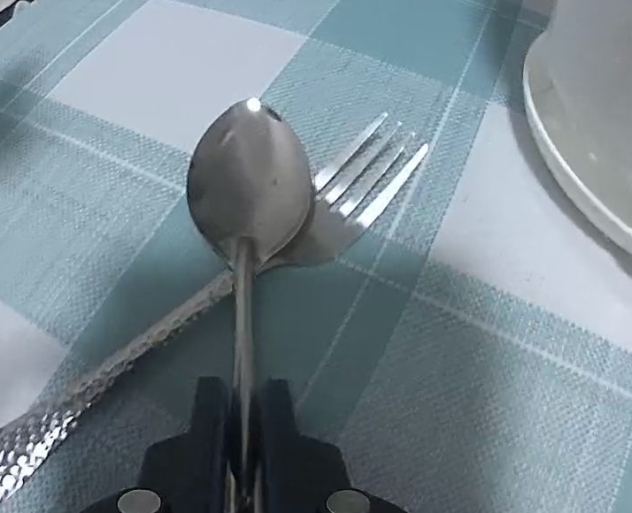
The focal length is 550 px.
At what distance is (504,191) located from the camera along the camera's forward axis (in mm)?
160

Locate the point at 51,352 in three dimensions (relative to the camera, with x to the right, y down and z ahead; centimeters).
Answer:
(-6.7, 2.5, 12.7)

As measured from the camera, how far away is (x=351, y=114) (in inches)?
6.80

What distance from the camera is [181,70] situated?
0.597 ft

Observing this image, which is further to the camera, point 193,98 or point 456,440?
point 193,98

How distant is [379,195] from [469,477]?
0.266 feet

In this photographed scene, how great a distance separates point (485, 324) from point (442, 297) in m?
0.014

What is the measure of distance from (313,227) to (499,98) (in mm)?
87

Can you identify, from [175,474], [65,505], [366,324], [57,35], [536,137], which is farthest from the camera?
[57,35]

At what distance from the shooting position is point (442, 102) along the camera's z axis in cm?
17.8

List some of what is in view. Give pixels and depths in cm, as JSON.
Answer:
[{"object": "fork", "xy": [366, 185], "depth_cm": 15.8}, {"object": "steel spoon", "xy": [250, 179], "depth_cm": 14.4}, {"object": "teal checked tablecloth", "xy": [140, 55], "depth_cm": 18.6}]

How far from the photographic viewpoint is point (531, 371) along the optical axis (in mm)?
131

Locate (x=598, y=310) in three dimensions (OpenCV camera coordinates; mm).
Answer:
(81, 15, 140)

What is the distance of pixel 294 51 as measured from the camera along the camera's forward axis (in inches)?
7.42

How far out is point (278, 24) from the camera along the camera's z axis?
197 mm

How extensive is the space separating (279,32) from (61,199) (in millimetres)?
102

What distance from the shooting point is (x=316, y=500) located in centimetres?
8.3

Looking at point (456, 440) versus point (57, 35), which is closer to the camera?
point (456, 440)
